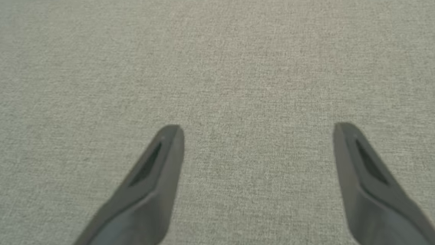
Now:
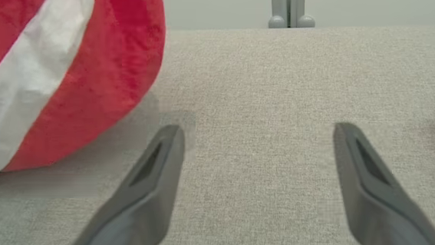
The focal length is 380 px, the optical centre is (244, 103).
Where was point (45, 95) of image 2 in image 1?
moved
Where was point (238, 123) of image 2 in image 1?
[251, 55]
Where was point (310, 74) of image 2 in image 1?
[334, 2]
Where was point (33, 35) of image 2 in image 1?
moved
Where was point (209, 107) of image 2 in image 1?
[216, 38]
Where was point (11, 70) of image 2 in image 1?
moved
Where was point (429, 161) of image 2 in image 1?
out of view
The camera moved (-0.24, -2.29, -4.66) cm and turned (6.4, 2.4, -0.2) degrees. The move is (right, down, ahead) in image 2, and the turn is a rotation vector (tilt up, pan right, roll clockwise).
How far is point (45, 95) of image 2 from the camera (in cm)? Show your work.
Match in image 1: it moved, so can't triangulate
Depth by eye ~ 25.2 cm
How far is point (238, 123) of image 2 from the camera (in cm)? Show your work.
Match in image 1: (251, 55)
Lens distortion: small
Corrected for the turn = (251, 55) rotated by (-6.4, -2.4, 0.2) degrees = (235, 98)
Parallax in y = 98 - 123 = -25 px
Pixels from centre = 98 - 103 = -5 px
Depth = (focal length * move down - pixels from centre * move ahead) / parallax = (380 * (-2.29) - (-5) * (-4.66)) / (-25) = (-870.2 - 23.3) / (-25) = -893.5 / (-25) = 35.7 cm
